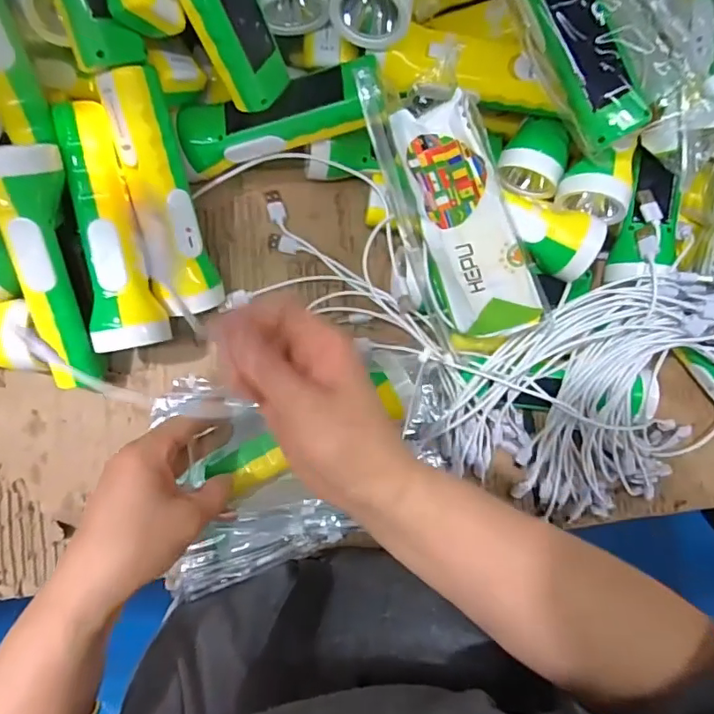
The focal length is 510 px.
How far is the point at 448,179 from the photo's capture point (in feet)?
1.10

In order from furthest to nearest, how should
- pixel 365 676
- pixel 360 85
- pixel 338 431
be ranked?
pixel 360 85
pixel 365 676
pixel 338 431

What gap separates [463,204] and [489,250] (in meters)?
0.04

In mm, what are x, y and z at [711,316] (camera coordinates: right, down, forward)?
(277, -32, 395)

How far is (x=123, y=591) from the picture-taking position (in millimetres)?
260

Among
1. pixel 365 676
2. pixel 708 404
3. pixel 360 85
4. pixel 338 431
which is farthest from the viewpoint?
pixel 708 404

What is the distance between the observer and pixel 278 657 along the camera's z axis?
278 millimetres

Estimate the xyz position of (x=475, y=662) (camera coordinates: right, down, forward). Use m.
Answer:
(0.068, 0.175, 0.289)

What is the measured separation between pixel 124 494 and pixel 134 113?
24.6cm

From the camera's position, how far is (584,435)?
418 mm

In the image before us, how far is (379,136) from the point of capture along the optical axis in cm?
35.1

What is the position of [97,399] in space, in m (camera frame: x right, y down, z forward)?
(-0.211, 0.035, 0.410)

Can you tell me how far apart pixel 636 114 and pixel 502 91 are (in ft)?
0.31

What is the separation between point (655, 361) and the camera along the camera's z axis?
1.401ft

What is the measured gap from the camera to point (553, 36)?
334mm

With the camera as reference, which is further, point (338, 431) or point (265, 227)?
point (265, 227)

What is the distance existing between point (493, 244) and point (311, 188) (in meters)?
0.17

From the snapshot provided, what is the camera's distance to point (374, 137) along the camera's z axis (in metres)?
0.35

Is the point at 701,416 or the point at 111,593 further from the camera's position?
the point at 701,416

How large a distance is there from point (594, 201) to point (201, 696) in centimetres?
43.5

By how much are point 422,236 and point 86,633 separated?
1.022 ft

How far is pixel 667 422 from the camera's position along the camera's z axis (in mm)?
456
